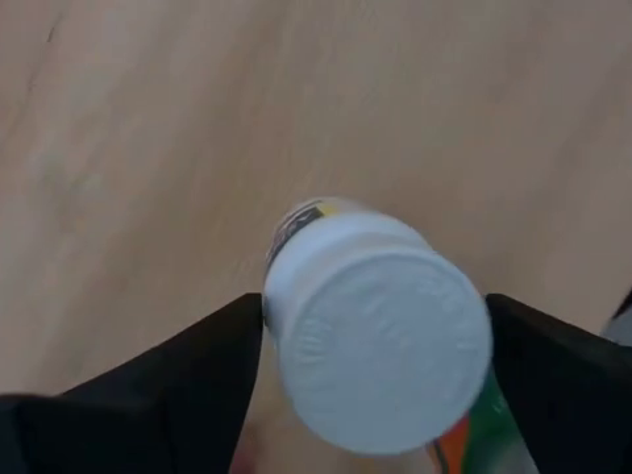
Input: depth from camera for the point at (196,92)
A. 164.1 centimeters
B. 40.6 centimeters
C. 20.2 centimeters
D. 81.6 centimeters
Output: C
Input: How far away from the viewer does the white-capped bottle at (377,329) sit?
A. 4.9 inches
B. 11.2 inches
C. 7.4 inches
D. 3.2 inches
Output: D
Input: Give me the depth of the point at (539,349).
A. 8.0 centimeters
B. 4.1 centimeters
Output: A
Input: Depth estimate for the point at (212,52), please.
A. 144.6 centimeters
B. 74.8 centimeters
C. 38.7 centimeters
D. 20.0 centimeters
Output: D
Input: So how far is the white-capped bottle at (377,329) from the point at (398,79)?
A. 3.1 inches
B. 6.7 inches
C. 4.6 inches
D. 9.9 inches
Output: C
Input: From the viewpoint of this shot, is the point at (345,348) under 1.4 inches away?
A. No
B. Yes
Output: A
